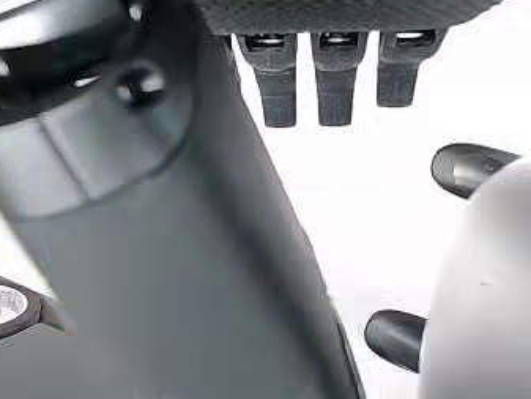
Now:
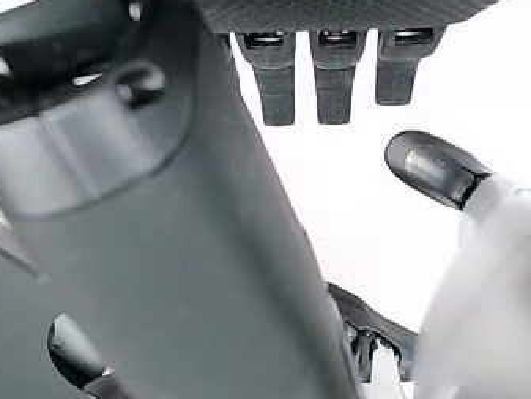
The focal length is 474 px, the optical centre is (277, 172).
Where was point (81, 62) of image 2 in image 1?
on the gripper
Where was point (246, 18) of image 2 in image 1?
on the gripper
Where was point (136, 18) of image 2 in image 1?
on the gripper
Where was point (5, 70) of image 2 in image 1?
on the gripper
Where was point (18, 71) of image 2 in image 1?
on the gripper
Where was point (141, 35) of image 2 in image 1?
on the gripper
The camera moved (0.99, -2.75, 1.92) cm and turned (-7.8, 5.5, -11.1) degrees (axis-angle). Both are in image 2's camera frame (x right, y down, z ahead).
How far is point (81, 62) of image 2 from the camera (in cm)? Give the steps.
In image 1: it moves with the camera, so can't triangulate
Depth by eye ≈ 7.0 cm
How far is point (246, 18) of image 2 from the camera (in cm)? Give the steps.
In image 1: it moves with the camera, so can't triangulate
Depth by eye ≈ 8.5 cm
